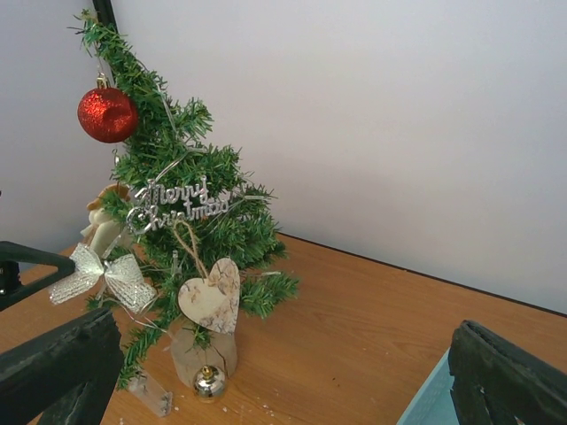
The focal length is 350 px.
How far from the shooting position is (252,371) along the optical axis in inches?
20.84

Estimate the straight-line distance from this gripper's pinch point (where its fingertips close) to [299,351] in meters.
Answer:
0.502

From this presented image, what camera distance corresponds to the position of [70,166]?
2.793 ft

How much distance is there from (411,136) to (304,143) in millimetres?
217

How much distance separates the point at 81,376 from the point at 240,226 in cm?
29.3

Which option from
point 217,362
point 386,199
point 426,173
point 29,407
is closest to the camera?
point 29,407

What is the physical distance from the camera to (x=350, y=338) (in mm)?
576

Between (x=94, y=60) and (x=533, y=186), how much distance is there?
977 millimetres

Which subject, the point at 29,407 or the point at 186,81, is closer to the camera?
the point at 29,407

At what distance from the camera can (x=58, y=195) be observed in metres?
0.840

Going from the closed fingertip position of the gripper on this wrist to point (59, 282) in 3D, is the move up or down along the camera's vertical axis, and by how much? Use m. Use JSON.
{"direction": "down", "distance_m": 0.044}

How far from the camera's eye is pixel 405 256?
742mm

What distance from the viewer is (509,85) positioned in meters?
0.515

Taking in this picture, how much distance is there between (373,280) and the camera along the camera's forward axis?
69.8 cm

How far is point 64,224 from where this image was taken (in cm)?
86.8

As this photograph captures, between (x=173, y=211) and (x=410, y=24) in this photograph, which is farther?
(x=410, y=24)

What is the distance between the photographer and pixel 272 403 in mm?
485

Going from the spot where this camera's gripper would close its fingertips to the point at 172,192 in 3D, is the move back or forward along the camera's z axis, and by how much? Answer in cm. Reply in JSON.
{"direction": "forward", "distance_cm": 24.3}

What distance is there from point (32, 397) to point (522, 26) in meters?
0.634

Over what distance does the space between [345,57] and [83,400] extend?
63.7 centimetres

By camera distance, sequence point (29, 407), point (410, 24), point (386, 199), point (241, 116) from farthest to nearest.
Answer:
point (241, 116) → point (386, 199) → point (410, 24) → point (29, 407)

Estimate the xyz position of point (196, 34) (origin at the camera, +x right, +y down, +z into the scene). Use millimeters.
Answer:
(-186, -377, 737)

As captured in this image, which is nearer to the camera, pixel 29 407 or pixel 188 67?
pixel 29 407

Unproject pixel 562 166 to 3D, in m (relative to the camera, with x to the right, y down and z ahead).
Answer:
(0.432, -0.068, 0.531)

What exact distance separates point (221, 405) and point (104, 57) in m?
0.452

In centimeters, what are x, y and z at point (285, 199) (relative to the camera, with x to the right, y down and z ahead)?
(0.6, -2.7, 82.8)

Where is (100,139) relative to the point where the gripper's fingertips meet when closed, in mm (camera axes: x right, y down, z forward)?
(-165, -96, 212)
